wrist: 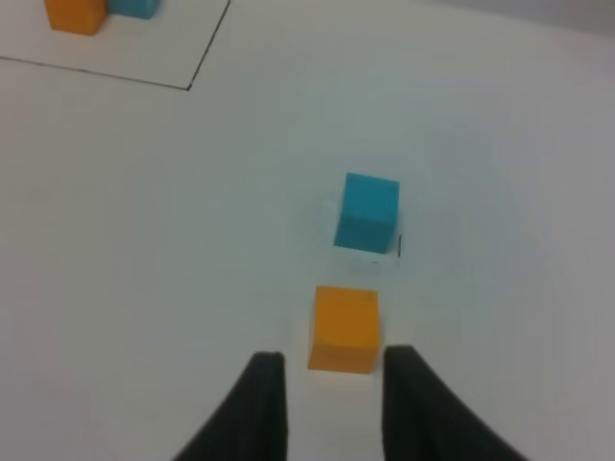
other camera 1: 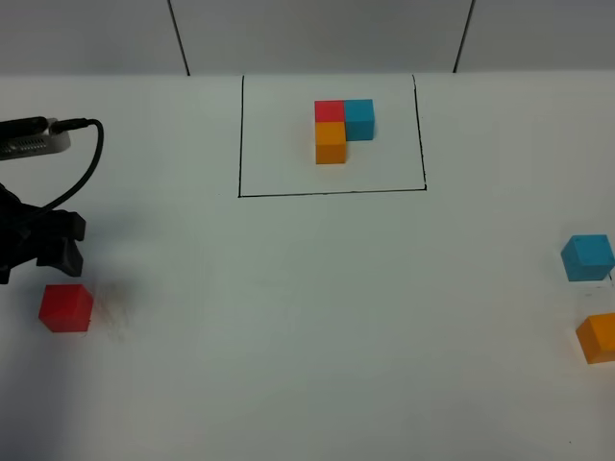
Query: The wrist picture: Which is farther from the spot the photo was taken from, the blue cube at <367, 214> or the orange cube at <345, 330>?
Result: The blue cube
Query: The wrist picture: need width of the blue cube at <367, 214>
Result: 4.1 centimetres
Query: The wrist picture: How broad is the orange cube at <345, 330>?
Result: 4.0 centimetres
